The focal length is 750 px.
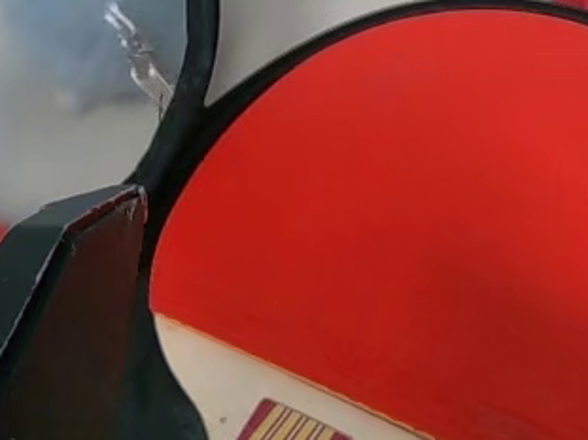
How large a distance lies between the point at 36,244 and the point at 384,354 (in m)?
0.113

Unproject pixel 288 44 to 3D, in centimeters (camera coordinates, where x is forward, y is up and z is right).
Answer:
(27.1, 6.5, -0.2)

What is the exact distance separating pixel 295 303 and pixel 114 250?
0.342 ft

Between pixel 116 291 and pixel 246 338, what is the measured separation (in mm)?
100

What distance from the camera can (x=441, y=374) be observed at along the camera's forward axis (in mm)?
167

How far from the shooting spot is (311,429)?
0.573 feet

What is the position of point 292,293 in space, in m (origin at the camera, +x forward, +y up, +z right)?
(0.192, -0.018, -0.001)

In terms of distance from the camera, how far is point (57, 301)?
7.1 cm

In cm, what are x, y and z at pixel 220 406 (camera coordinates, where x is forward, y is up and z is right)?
(18.4, -4.4, -1.8)

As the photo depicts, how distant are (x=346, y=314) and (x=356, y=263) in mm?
14

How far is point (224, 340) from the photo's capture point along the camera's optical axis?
189 millimetres

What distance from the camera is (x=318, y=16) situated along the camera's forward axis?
0.278 metres

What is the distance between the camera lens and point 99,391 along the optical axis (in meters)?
0.083

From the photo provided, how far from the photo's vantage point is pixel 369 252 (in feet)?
0.628

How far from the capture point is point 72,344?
0.074 metres

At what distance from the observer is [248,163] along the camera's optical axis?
8.78 inches

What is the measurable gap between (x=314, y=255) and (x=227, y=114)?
0.064 meters
